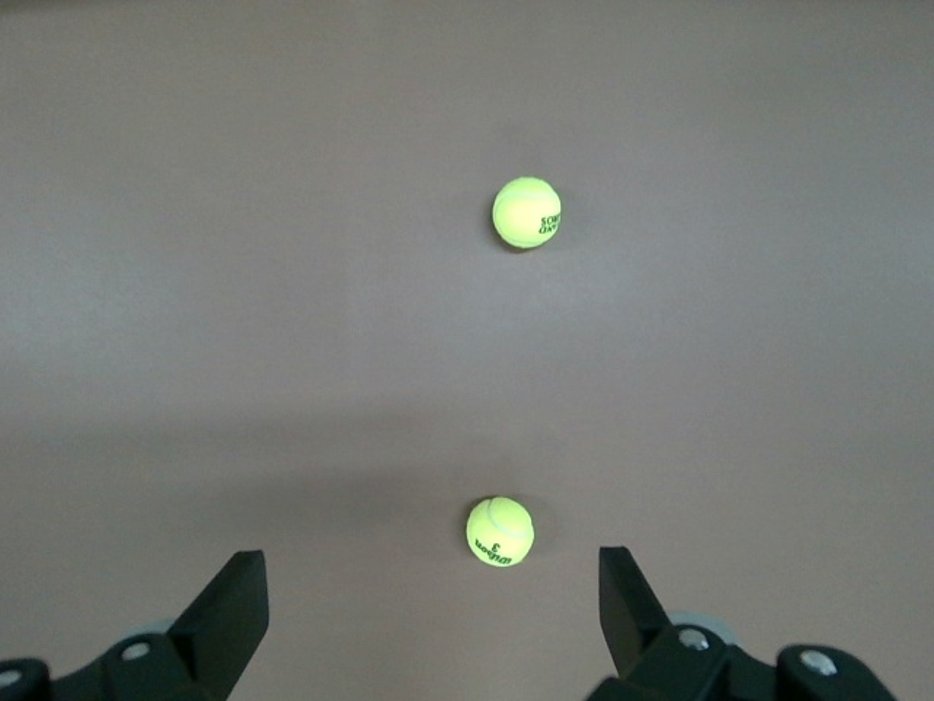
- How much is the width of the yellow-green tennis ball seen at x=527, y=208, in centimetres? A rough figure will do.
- I'd put it at 6 cm.
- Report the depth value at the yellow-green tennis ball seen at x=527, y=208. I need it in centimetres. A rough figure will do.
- Depth: 52 cm.
